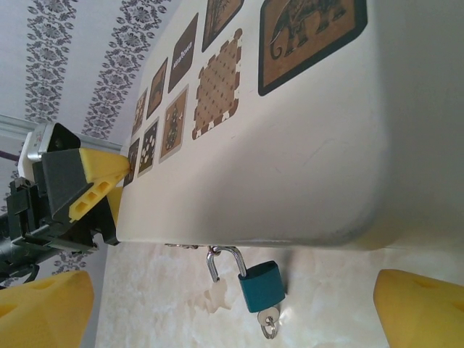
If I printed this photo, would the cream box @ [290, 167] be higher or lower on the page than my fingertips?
higher
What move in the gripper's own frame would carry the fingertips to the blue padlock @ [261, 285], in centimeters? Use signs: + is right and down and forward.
(1.7, 5.7, 5.4)
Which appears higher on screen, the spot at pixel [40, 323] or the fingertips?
the fingertips
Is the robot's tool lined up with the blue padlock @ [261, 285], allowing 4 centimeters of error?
no
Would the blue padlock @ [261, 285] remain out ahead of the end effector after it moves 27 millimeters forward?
yes
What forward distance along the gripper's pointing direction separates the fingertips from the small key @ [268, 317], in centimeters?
6.0
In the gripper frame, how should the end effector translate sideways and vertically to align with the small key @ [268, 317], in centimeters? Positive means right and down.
(2.4, 9.4)
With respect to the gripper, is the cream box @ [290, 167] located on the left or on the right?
right
